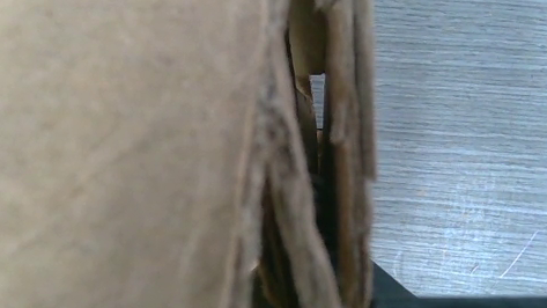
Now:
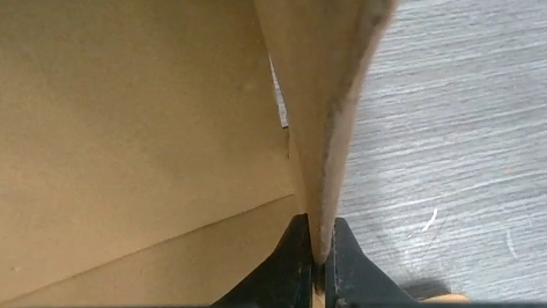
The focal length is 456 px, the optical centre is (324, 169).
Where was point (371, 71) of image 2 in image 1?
hidden
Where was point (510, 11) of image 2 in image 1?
[480, 21]
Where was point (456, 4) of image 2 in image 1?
out of view
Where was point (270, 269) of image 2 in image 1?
on the gripper
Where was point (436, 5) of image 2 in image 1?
out of view
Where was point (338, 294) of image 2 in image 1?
on the gripper
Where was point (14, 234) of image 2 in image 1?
out of view
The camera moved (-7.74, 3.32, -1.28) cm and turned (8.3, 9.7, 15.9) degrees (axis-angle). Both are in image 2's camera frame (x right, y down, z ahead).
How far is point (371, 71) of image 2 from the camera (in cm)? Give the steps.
Same point in image 1: hidden, so can't triangulate
Depth by eye ≈ 22.3 cm
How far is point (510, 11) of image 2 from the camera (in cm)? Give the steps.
Same point in image 1: (480, 21)
Lens distortion: small
Corrected for the turn = (480, 21) rotated by (-8.3, -9.7, -15.9) degrees = (361, 71)
Shift in x = 361 - 510 = -149 px
Pixels from centre = 361 - 324 = 37 px
Depth = (focal length × move right - pixels from centre × move ahead) / shift = (456 × (-7.74) - 37 × (-1.28)) / (-149) = (-3529.44 - (-47.36)) / (-149) = -3482.08 / (-149) = 23.4 cm
